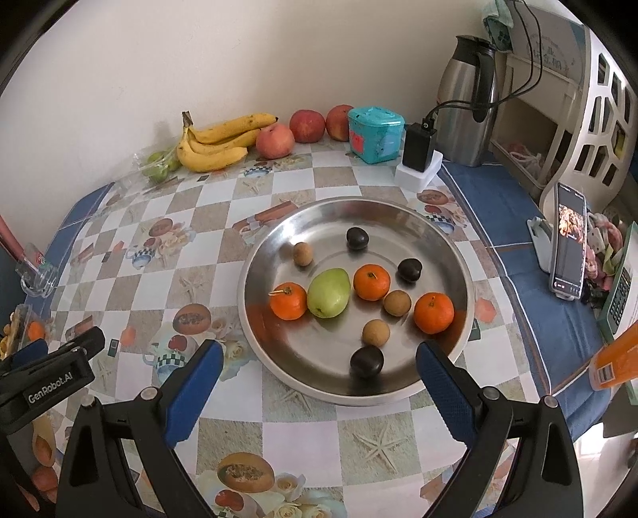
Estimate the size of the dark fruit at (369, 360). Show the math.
Physical size ~ 2.9 cm
Opposite edges: (351, 369), (383, 355)
Apparent size = sqrt((383 - 351)**2 + (369 - 355)**2) = 35 px
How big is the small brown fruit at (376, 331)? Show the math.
Physical size ~ 2.4 cm
Opposite edges: (373, 345), (379, 319)
Apparent size = sqrt((379 - 373)**2 + (345 - 319)**2) = 27 px
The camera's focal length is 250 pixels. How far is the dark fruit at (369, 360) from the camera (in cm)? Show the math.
Distance from the camera = focal length * physical size / apparent size = 250 * 2.9 / 35 = 20.7 cm
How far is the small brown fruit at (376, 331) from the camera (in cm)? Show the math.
Distance from the camera = focal length * physical size / apparent size = 250 * 2.4 / 27 = 22.2 cm
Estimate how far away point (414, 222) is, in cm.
27.3
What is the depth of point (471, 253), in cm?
27.2
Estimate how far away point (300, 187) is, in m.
0.363
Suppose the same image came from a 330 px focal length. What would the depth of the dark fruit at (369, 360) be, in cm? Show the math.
Distance from the camera = focal length * physical size / apparent size = 330 * 2.9 / 35 = 27.3 cm
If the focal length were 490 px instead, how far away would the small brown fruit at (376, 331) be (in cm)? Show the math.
Distance from the camera = focal length * physical size / apparent size = 490 * 2.4 / 27 = 43.6 cm
